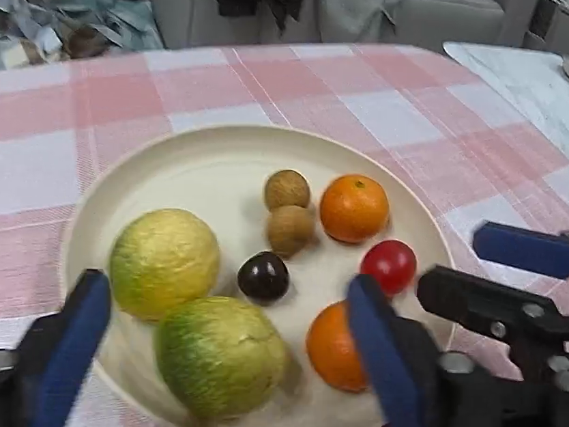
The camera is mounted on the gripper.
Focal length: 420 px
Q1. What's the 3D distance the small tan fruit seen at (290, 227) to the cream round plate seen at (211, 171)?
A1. 3 in.

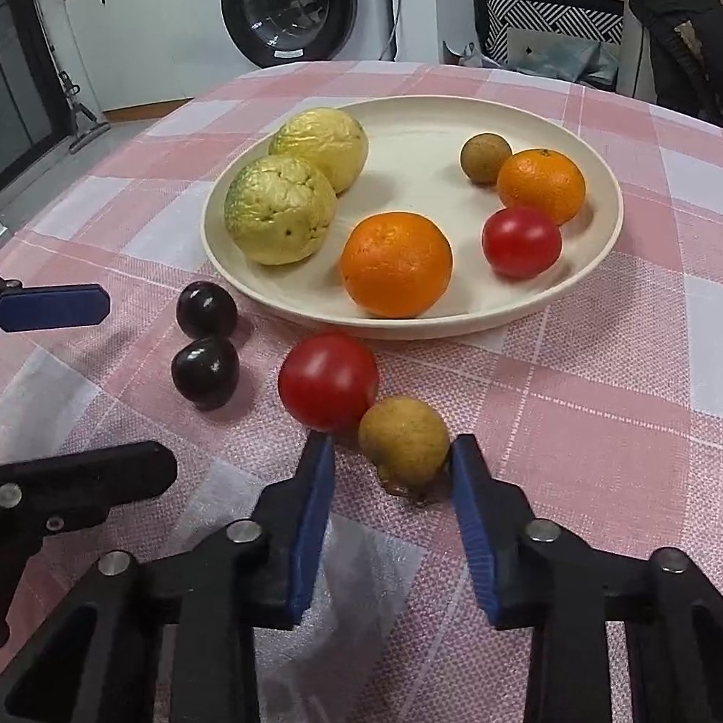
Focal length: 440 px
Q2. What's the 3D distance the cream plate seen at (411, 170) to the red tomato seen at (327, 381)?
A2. 6 in.

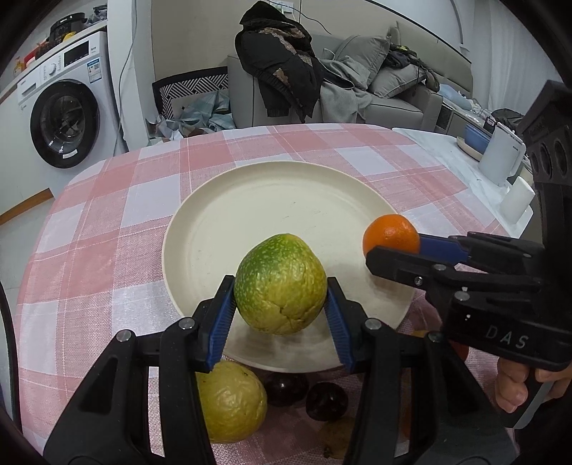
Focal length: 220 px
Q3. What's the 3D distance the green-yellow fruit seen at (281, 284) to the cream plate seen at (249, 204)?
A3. 5 in.

